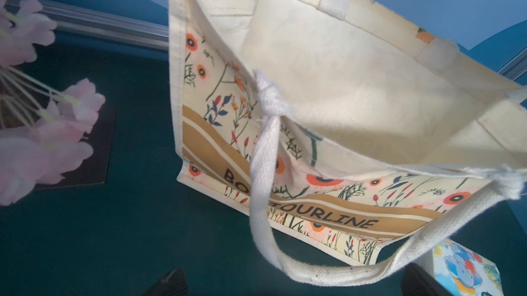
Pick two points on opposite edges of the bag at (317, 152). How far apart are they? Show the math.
True size ≈ 27.7 cm
Opposite edges: (259, 249), (400, 16)
Apparent size = √((400 - 259)² + (249 - 16)²) = 272 px
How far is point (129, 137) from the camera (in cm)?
35.3
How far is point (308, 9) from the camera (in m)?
0.238
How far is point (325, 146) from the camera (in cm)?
12.4
